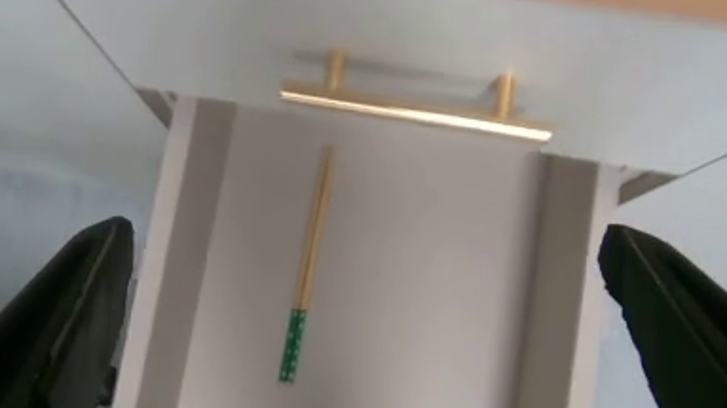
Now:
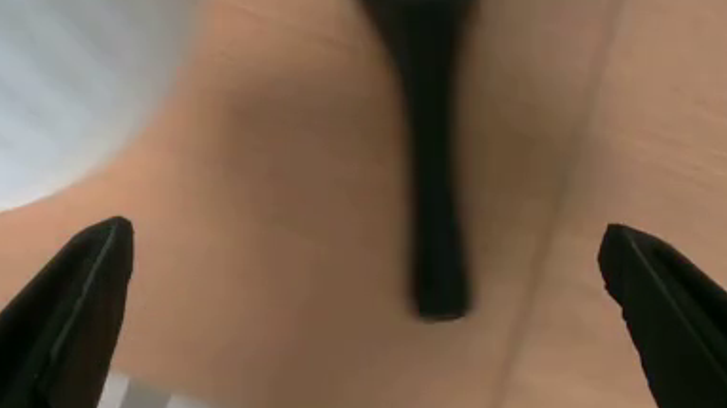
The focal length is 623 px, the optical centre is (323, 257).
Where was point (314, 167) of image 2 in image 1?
out of view
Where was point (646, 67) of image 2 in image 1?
out of view
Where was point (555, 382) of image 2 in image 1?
out of view
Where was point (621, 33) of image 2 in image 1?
out of view
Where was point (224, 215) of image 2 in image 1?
out of view
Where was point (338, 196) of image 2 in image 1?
out of view
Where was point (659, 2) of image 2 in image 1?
out of view
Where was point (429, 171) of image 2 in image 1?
out of view
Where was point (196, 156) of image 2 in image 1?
out of view
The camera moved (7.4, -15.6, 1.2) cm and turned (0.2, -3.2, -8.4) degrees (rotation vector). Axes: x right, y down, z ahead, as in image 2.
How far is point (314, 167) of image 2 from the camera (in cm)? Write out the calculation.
Match in image 1: out of view, so can't triangulate
Depth by eye: about 22.3 cm
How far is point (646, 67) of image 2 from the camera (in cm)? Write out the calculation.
Match in image 1: out of view, so can't triangulate
Depth by eye: about 22.9 cm
